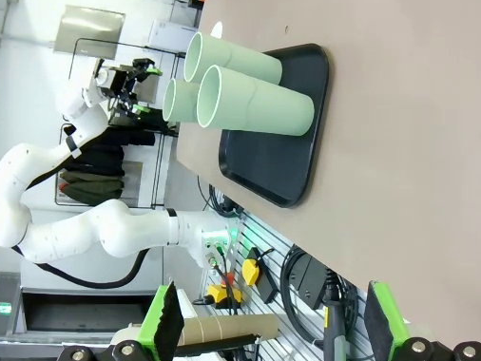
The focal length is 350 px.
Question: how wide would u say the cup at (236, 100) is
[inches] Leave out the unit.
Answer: 2.9

